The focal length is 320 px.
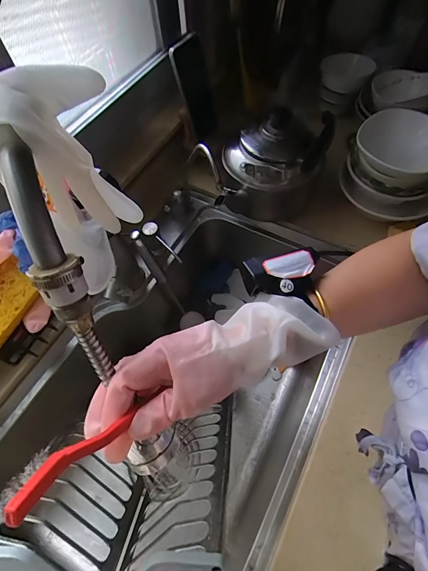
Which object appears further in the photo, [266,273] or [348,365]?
[348,365]

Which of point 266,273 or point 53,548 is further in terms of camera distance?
point 53,548

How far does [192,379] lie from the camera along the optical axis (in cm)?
24.7

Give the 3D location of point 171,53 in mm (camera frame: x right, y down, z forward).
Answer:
(-71, -386, 534)

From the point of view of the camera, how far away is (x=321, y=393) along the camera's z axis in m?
0.485

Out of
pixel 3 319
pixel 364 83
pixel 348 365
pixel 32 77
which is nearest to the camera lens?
pixel 32 77

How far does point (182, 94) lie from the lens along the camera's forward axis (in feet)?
1.893

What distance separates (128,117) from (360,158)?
46.5 centimetres

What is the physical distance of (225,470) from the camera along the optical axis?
38.4 cm

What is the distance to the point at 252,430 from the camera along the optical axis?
2.163 feet

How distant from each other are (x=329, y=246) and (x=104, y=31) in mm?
519

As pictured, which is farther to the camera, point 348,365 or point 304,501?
point 348,365

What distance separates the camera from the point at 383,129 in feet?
1.880

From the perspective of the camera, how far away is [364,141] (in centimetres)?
59.6

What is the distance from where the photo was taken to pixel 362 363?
478 millimetres

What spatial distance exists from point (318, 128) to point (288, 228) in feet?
0.609

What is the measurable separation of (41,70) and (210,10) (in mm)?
611

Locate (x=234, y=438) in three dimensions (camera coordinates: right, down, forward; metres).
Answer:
(0.041, 0.309, 0.651)

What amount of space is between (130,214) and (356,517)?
17.52 inches

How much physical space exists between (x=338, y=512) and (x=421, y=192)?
50.5 cm

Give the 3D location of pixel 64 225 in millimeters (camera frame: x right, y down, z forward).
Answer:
(-127, -51, 276)

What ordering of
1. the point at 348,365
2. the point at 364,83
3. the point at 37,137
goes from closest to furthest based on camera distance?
1. the point at 37,137
2. the point at 348,365
3. the point at 364,83

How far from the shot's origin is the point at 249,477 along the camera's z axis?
622 millimetres
